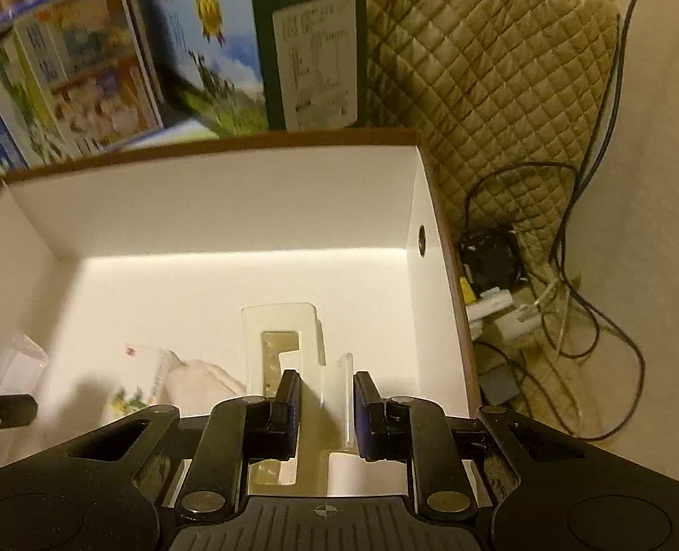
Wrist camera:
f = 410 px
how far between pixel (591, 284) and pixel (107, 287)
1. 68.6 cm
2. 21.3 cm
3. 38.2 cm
1
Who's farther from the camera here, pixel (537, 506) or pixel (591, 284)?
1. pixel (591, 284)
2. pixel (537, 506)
1
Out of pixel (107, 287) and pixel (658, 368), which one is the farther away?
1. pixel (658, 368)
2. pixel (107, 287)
1
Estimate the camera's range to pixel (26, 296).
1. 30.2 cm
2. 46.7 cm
1
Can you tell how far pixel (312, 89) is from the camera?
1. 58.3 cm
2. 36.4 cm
2
